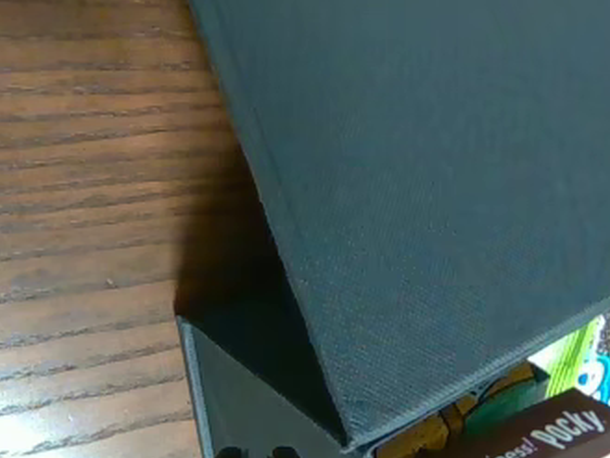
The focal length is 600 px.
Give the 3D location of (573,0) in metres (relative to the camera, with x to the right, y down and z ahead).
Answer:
(0.070, -0.060, 0.168)

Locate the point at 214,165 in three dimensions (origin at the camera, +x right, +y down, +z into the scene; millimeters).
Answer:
(-27, -18, 174)

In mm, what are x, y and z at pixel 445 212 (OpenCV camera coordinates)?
(30, -3, 132)

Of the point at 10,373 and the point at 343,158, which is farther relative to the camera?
the point at 10,373

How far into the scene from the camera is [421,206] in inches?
5.11

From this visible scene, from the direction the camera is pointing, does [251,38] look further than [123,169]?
No

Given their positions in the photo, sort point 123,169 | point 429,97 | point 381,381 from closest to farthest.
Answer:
point 381,381 → point 429,97 → point 123,169

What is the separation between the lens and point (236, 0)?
12.0 centimetres

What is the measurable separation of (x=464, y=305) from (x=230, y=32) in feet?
0.238

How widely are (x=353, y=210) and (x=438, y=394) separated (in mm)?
40

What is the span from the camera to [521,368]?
7.18 inches

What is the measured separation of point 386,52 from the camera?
0.442 ft

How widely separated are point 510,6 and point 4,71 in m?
0.123

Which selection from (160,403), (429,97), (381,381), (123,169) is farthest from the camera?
(160,403)

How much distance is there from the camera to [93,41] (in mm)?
146

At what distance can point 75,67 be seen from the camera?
0.145m

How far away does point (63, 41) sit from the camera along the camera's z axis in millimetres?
142

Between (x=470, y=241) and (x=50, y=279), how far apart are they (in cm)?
10.4

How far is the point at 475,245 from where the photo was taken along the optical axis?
0.133 m

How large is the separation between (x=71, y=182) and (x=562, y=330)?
12.3 centimetres

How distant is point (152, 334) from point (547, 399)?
11.3 centimetres

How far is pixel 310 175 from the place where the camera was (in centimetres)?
12.0
